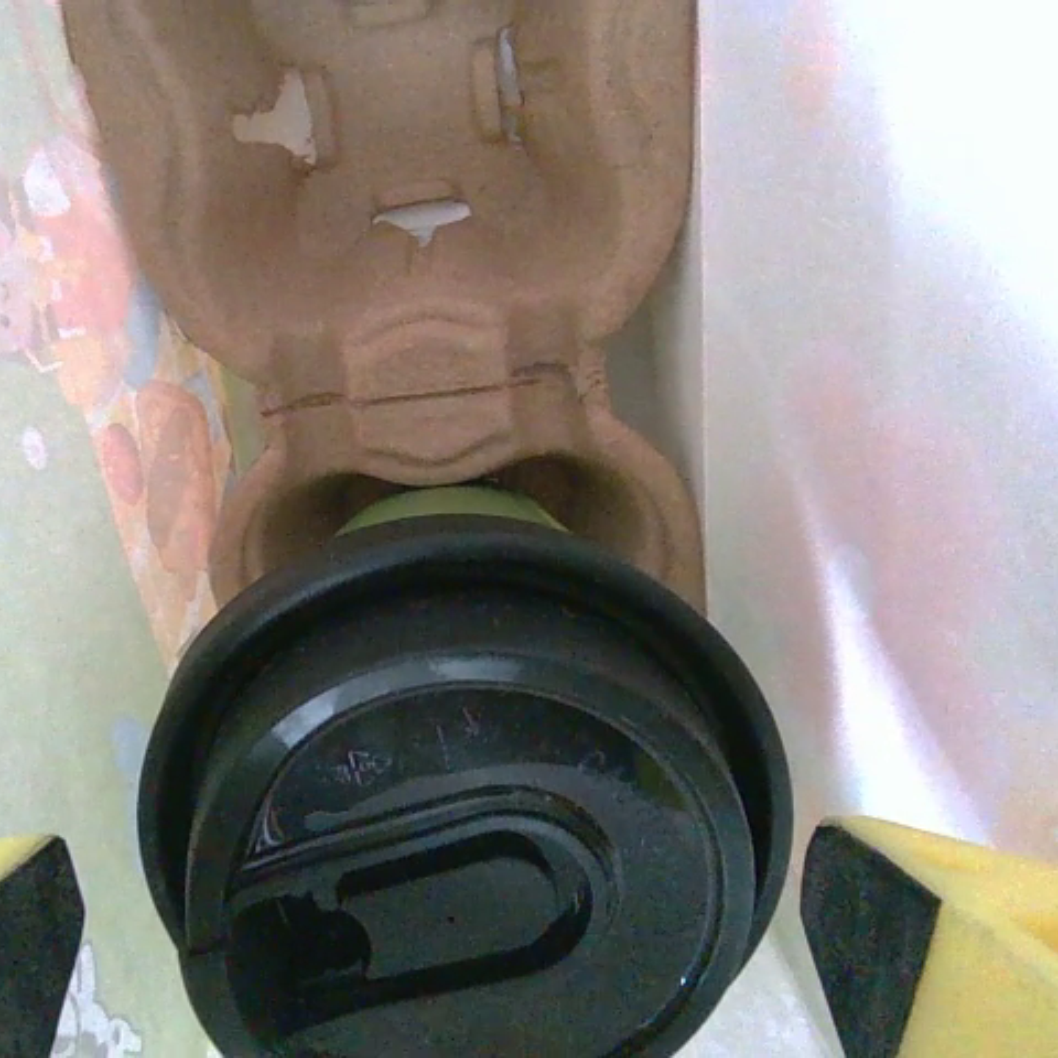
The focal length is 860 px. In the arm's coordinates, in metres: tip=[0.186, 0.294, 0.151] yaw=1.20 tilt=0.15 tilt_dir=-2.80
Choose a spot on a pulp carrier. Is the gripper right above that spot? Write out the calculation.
Pulp carrier: at (400, 221)
Going straight down, the gripper lands at: (447, 817)
Offset right in the picture ~ -0.017 m
Offset up in the picture ~ 0.069 m
Picture right, in the arm's axes = (cos(yaw), sin(yaw)) = (cos(1.20), sin(1.20)) = (0.362, 0.932)
Picture up, in the arm's axes = (-sin(yaw), cos(yaw)) = (-0.932, 0.362)
Move = offset right * picture right + offset up * picture up = -0.017 * (0.362, 0.932) + 0.069 * (-0.932, 0.362) = (-0.070, 0.009) m
Goal = tip + move = (0.186, 0.294) + (-0.070, 0.009) = (0.116, 0.303) m
Distance to move = sqrt((-0.070)**2 + 0.009**2) = 0.071 m
Lined up (within 0.02 m)? 0.071 >= 0.02, so no
